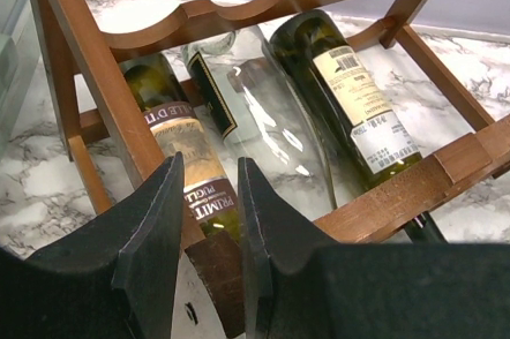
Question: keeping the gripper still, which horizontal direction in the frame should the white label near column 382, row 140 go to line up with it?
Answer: Left.

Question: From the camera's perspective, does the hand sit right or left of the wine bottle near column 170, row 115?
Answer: Right.

